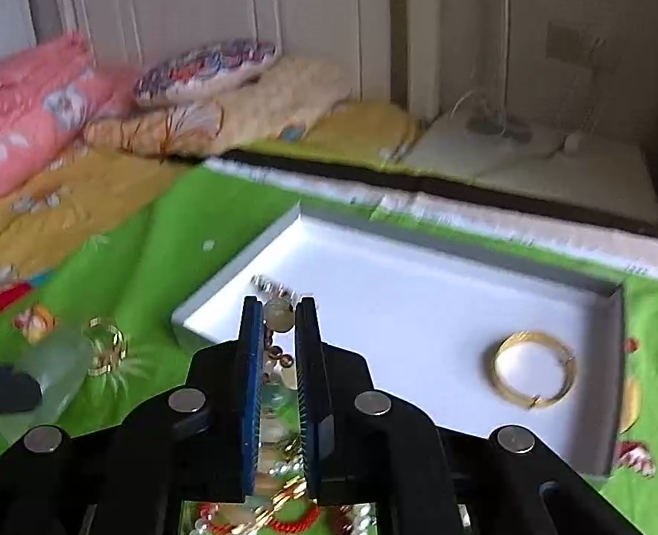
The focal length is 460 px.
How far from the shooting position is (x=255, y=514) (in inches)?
8.60

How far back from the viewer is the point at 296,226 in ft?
1.362

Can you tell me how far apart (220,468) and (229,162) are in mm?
522

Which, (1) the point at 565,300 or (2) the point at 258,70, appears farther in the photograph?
(2) the point at 258,70

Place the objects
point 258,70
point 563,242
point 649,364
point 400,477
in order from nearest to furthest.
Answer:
1. point 400,477
2. point 649,364
3. point 563,242
4. point 258,70

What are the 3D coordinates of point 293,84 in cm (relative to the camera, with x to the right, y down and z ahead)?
(-7.7, -42.6, 101.4)

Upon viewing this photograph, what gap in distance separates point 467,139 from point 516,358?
2.399ft

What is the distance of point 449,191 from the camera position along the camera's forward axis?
1.575 ft

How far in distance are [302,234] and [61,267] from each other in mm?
234

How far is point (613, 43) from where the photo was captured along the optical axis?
0.799 m

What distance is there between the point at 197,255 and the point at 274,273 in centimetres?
8.0

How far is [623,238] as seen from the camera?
1.304 ft

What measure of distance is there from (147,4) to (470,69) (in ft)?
3.565

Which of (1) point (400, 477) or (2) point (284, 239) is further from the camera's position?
(2) point (284, 239)

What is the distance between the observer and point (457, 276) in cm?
36.8

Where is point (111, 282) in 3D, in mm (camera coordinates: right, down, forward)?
(-191, 18, 376)

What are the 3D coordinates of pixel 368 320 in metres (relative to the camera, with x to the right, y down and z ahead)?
(0.029, 0.039, 0.336)

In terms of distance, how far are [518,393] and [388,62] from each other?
39.03 inches

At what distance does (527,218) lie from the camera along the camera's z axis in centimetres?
43.4

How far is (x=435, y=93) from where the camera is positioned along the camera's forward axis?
1.050 m

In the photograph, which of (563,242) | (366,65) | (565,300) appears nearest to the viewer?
(565,300)

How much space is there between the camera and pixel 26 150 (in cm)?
89.2

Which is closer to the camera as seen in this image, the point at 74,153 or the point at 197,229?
the point at 197,229
